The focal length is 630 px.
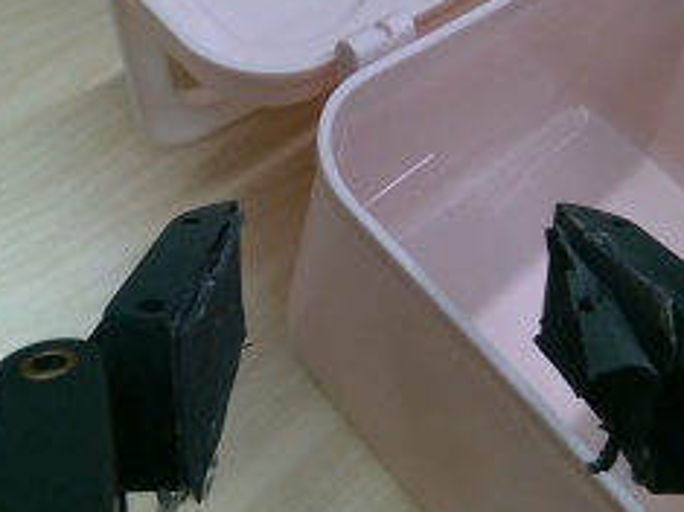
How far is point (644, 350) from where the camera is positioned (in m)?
0.079

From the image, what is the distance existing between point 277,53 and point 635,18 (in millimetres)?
175

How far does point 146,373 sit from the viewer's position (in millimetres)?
72

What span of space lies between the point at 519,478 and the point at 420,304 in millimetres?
48

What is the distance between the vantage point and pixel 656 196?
0.310m

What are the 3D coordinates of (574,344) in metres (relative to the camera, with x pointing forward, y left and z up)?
(0.088, -0.032, -0.012)

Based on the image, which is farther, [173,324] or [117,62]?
[117,62]

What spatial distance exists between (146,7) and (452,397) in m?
0.128

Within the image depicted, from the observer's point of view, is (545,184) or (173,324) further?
(545,184)

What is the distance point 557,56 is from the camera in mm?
243

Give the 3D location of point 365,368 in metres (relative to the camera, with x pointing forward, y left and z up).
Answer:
(0.189, -0.007, -0.033)

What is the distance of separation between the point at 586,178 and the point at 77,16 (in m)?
0.260

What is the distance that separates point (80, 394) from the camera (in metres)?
0.064

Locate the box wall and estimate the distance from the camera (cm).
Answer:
(368, 222), 13.1 cm

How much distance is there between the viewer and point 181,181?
269 mm

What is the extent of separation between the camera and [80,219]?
0.254 meters

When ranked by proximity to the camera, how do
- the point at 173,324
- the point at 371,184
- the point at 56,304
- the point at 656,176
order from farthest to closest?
the point at 656,176 > the point at 56,304 > the point at 371,184 > the point at 173,324

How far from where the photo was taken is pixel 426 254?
0.275 m
